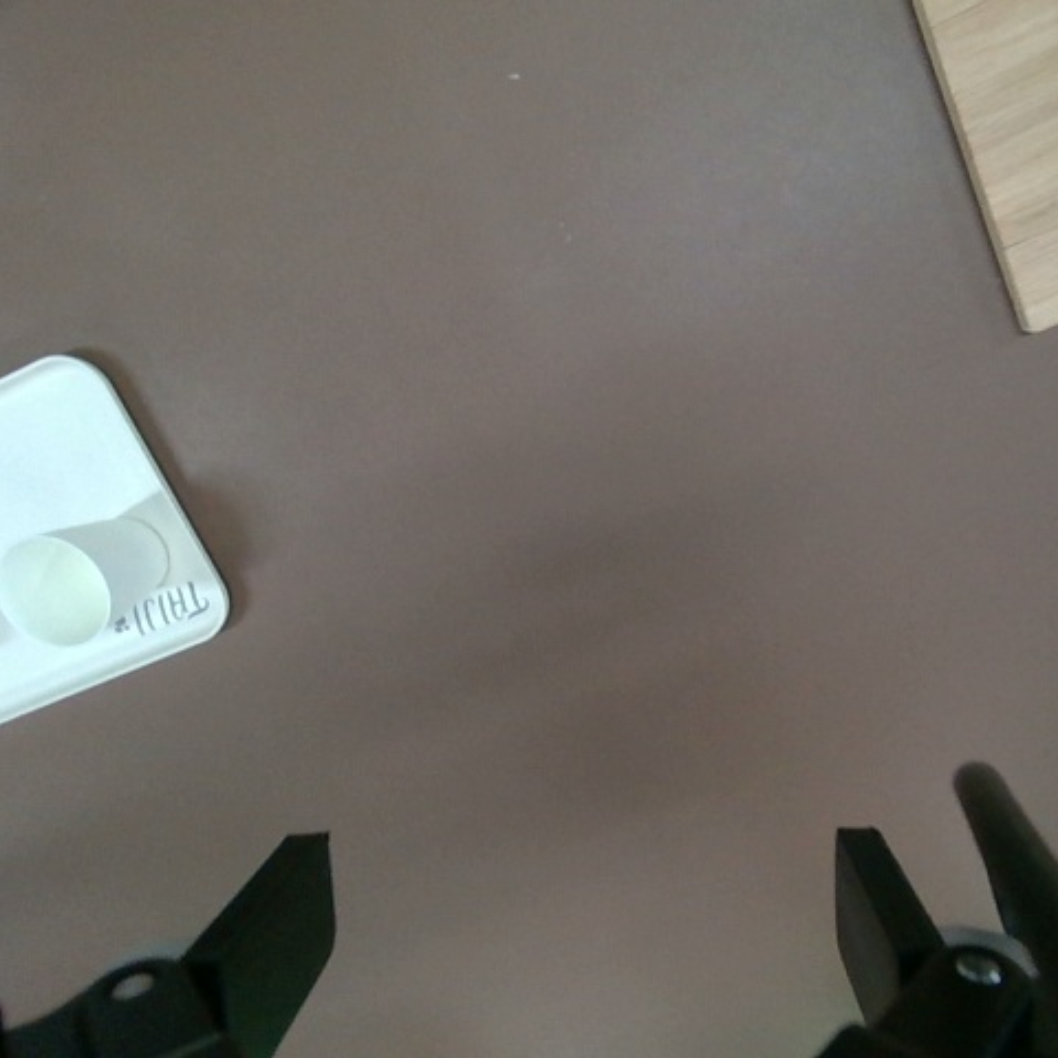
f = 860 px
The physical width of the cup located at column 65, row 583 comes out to 7 centimeters.
